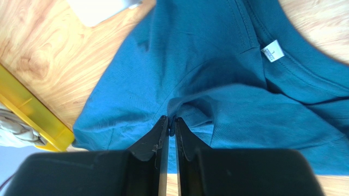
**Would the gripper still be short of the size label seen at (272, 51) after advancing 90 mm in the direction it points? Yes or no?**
no

